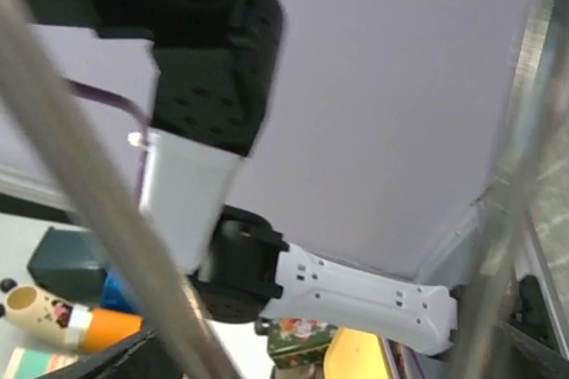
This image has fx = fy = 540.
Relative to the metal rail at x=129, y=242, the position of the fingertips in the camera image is lower.
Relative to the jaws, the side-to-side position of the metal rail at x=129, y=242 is 3.6 cm to the left.
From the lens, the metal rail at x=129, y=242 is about 9.9 cm away.
